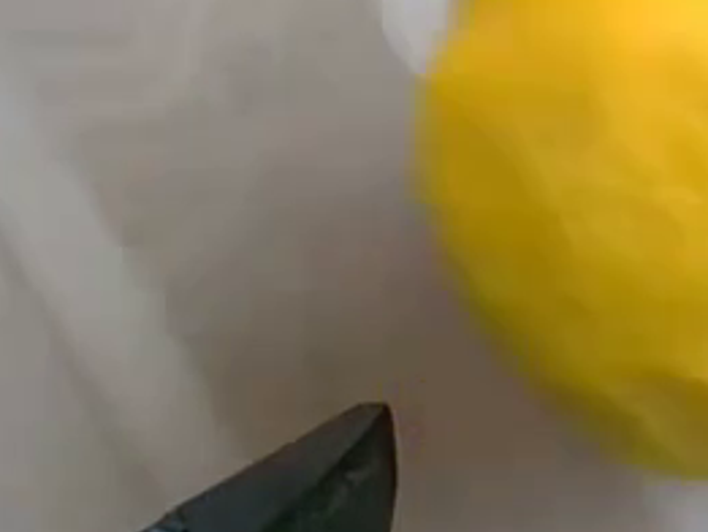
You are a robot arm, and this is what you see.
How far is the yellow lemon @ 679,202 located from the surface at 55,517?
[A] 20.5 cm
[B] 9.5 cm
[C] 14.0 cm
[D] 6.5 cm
B
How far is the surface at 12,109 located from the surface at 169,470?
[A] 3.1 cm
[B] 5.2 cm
B
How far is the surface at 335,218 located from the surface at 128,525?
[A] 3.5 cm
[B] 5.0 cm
B
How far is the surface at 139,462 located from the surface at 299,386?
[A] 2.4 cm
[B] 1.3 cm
A
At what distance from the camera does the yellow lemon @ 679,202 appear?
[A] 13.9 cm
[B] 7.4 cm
B
